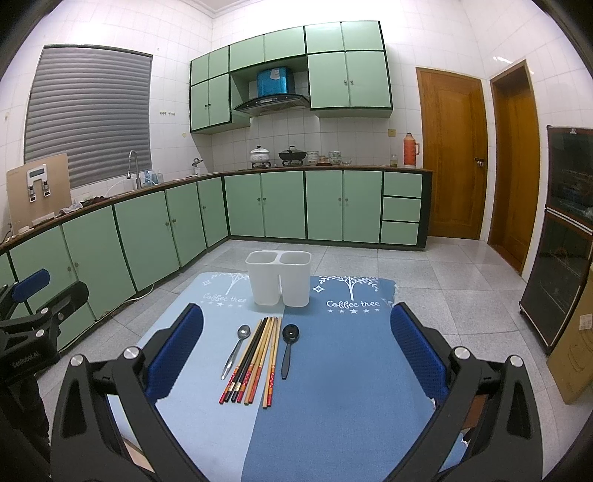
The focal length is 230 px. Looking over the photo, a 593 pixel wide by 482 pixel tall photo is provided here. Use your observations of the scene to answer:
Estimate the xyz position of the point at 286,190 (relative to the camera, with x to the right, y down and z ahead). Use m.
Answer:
(-0.106, -0.512, 2.213)

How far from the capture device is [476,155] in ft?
6.209

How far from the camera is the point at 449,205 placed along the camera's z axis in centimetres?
221.8

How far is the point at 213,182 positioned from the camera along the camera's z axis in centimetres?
222.5

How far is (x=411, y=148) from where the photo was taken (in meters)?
1.825

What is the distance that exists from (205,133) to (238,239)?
1.505 metres

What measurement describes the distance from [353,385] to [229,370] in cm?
22.5

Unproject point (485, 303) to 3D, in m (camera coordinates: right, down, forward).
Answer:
(1.315, 0.425, 1.133)

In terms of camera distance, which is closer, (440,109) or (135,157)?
(135,157)

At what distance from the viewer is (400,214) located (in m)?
1.946

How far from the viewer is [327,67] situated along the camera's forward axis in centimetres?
171.3

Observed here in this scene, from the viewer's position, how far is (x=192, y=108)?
226.7cm

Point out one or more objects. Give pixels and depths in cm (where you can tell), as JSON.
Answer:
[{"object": "dark glass-front cabinet", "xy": [563, 237]}, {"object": "metal spoon", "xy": [235, 349], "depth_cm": 41.2}, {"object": "black spoon", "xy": [288, 347], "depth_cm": 41.7}, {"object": "blue mat", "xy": [345, 389], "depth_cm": 31.7}, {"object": "white two-compartment utensil holder", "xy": [279, 278], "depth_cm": 53.8}, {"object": "cardboard box", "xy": [573, 356]}]

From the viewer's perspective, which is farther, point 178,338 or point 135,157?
point 135,157

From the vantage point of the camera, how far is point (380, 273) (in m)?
1.686

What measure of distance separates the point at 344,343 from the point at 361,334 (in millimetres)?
46

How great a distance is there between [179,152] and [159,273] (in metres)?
1.524

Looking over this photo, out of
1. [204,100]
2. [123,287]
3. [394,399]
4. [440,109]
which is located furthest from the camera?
[204,100]
